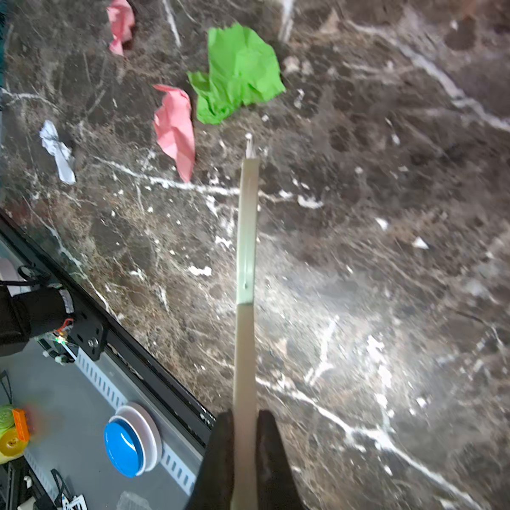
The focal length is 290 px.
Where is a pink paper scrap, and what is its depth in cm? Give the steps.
Position in the image: (172, 117)
Endpoints: (156, 135), (193, 131)
Apparent size = sqrt((193 - 156)**2 + (135 - 131)**2) = 37 px
True size ~ 3.7 cm
Depth = focal length * true size / apparent size = 290 * 3.7 / 37 = 29.0 cm
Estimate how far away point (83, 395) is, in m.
0.475
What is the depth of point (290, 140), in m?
0.239
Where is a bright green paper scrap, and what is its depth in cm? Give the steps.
Position in the image: (243, 80)
Endpoints: (190, 82), (277, 59)
Apparent size = sqrt((277 - 190)**2 + (82 - 59)**2) = 90 px
True size ~ 7.9 cm
Depth = focal length * true size / apparent size = 290 * 7.9 / 90 = 25.5 cm
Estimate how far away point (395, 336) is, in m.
0.219
